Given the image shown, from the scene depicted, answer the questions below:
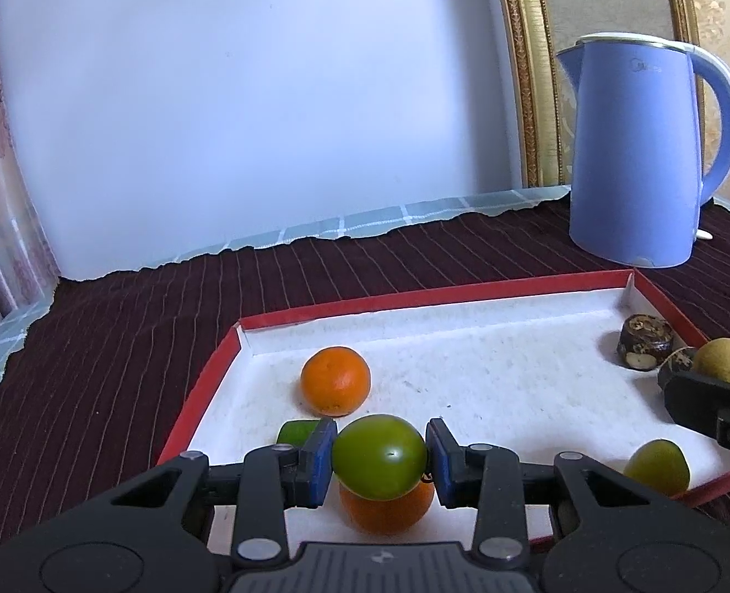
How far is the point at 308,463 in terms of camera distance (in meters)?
0.105

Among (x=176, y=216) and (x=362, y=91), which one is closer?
(x=362, y=91)

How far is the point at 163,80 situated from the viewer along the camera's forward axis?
73.5 cm

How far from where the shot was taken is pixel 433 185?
32.54 inches

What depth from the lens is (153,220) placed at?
895mm

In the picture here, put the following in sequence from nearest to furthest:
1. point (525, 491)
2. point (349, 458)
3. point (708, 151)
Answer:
point (525, 491)
point (349, 458)
point (708, 151)

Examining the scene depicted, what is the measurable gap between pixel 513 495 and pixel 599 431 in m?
0.162

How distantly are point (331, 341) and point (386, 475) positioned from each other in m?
0.195

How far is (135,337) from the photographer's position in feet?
1.311

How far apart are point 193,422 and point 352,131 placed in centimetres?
69.2

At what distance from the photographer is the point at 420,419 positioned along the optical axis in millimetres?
235

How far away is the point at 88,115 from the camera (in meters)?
0.766

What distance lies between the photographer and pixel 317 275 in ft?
1.443

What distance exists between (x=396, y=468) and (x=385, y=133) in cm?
76.2

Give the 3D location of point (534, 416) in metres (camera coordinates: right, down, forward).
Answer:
(0.098, 0.069, 0.218)

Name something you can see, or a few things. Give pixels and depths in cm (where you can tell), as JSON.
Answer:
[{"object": "green fruit", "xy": [379, 456], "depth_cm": 12.3}, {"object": "orange", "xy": [388, 507]}, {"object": "red-edged tray", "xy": [430, 297], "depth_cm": 29.7}]

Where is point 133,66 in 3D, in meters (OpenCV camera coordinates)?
(-0.521, -0.526, 0.717)

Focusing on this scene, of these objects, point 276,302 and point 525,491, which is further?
point 276,302
